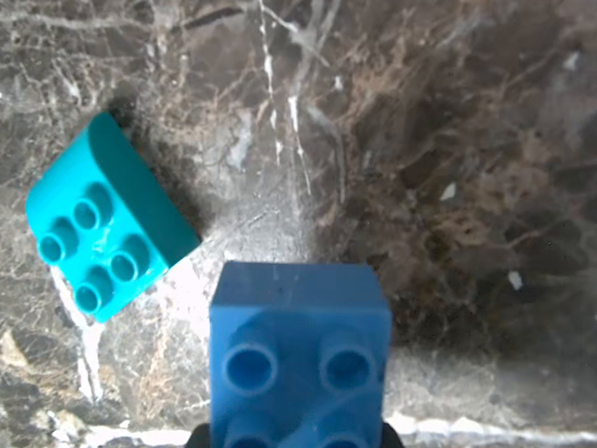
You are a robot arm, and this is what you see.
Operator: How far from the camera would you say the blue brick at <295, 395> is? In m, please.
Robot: about 0.074 m
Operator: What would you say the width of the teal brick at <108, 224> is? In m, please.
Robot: about 0.038 m
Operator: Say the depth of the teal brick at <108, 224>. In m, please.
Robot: about 0.116 m
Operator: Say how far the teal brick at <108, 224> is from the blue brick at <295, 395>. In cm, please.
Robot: about 7.0 cm
